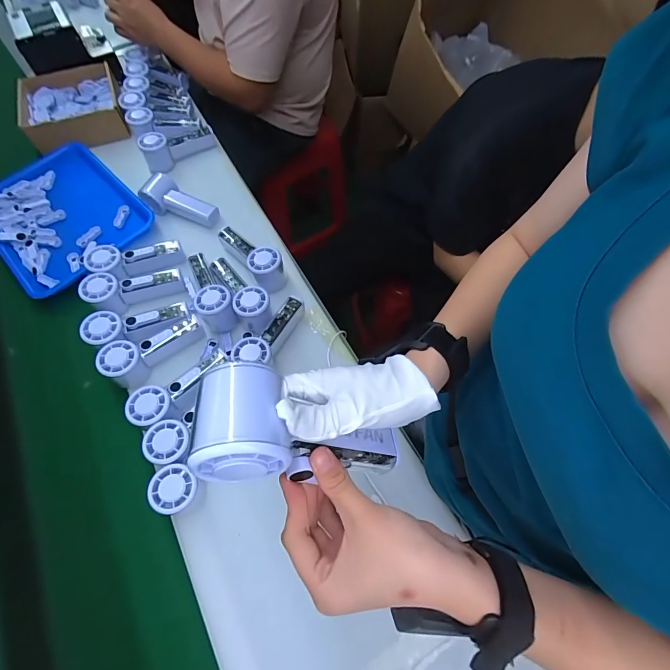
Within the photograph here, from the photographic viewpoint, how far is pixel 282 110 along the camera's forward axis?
3.173 feet

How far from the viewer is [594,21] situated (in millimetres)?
1402

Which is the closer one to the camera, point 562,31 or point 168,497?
point 168,497

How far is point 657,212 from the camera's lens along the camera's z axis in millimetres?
172

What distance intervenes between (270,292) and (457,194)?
15.23 inches

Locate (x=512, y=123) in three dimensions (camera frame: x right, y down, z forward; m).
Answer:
(0.268, -0.319, 0.555)

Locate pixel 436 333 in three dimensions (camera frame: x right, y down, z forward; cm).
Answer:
(8.1, -0.1, 29.5)

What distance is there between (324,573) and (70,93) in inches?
45.83

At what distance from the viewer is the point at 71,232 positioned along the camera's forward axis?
28.04 inches

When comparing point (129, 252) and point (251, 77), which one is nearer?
point (129, 252)

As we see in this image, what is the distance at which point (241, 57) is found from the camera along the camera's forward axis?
77.3 centimetres

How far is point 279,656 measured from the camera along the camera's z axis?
1.439 feet

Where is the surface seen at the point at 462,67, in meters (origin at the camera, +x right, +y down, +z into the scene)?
(0.409, -0.859, 1.178)

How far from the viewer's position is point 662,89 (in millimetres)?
180

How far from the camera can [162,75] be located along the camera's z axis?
0.91 metres

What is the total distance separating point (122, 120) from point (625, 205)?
965mm

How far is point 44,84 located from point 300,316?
2.846 feet

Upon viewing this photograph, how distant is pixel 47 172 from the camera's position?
0.78m

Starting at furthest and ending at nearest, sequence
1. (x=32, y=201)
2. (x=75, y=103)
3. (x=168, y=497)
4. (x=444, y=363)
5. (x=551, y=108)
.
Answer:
(x=75, y=103)
(x=32, y=201)
(x=551, y=108)
(x=168, y=497)
(x=444, y=363)

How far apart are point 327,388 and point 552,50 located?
73.58 inches

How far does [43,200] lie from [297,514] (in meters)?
0.86

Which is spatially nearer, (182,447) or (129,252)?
(182,447)

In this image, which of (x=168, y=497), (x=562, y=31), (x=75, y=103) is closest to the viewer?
(x=168, y=497)
